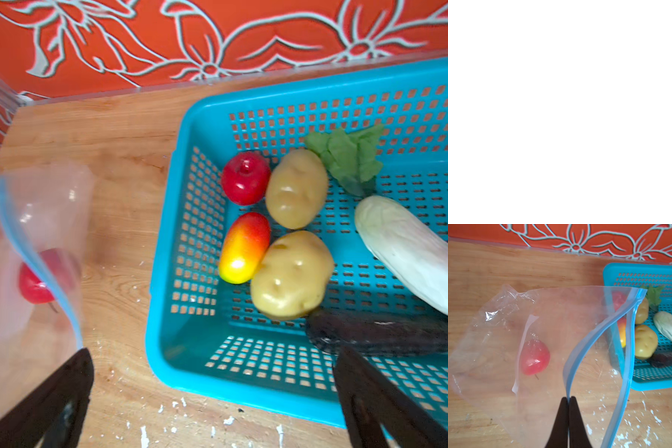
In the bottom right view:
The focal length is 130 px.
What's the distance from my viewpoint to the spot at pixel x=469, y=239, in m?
0.416 m
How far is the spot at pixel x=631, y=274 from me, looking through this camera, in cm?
30.9 cm
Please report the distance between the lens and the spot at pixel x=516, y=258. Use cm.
39.5 cm
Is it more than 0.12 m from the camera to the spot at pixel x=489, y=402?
Yes
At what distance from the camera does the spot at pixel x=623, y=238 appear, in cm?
39.3 cm
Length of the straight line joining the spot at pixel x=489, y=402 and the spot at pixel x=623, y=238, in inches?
22.8 in
